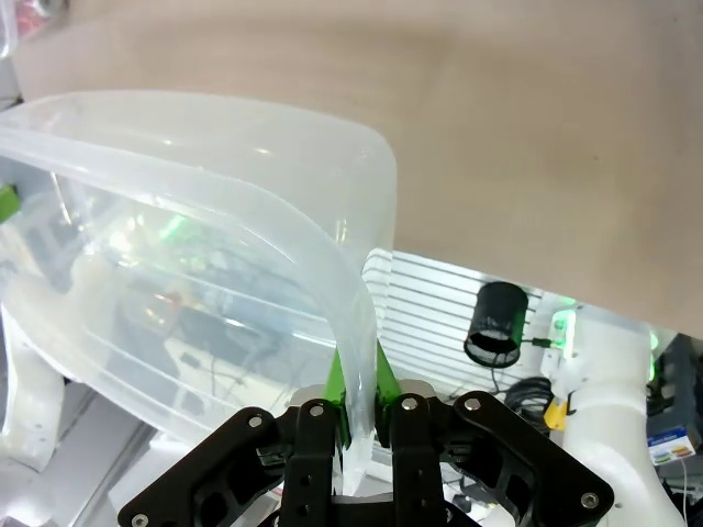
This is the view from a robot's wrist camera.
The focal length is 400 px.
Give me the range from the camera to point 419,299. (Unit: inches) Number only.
25.7
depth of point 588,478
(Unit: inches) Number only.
3.0
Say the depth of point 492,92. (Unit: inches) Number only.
10.3
